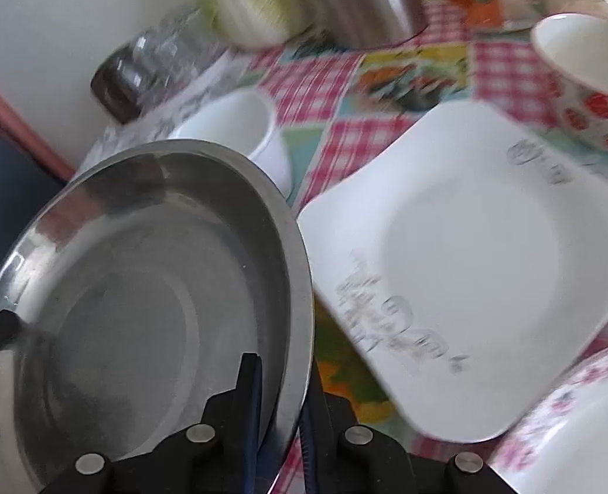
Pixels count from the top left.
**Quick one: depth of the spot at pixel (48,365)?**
177mm from the camera.

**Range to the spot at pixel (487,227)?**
Maybe 191mm.

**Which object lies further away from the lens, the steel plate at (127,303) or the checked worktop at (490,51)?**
The checked worktop is more distant.

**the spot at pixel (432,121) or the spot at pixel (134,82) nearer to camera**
The spot at pixel (432,121) sits closer.

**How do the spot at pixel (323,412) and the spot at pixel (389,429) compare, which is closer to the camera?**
It's the spot at pixel (323,412).

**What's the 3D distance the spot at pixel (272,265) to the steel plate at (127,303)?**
I'd say 93mm.

